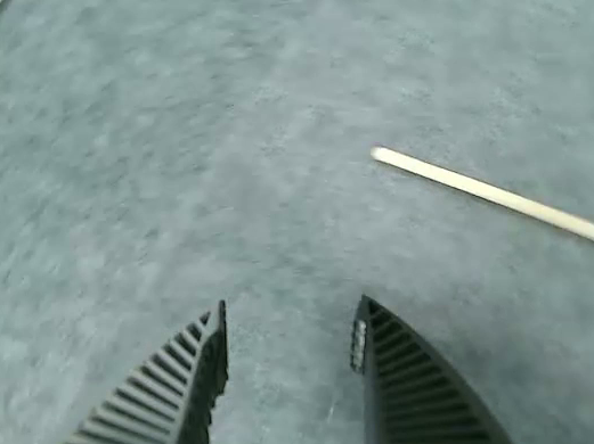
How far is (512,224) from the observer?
207 millimetres

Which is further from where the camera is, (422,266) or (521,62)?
(521,62)

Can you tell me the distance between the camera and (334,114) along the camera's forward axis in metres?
0.227

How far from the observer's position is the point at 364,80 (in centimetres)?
23.2

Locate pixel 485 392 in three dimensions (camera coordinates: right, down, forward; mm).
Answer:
(67, 61, 186)

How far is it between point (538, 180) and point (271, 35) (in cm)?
13.2

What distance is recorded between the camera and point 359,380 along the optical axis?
0.188 m

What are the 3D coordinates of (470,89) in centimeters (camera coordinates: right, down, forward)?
(7.4, -5.7, 22.9)

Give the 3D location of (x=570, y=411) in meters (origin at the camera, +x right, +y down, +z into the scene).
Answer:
(0.095, 0.066, 0.183)

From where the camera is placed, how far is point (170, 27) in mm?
245

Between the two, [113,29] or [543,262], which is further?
[113,29]

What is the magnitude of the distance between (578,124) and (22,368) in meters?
0.244

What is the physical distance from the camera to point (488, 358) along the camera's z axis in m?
0.190

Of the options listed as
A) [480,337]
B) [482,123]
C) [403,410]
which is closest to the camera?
[403,410]

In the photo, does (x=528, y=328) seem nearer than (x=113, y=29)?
Yes

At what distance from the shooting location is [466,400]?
0.094 metres

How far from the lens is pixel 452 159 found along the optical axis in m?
0.217

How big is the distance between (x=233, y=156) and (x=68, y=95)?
0.277 feet

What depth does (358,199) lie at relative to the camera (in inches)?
8.37

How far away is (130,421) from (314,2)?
21.5 cm

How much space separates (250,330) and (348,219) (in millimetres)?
59

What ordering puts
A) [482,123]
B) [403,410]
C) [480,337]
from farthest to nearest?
[482,123] > [480,337] > [403,410]

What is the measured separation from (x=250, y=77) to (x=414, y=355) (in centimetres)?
16.4
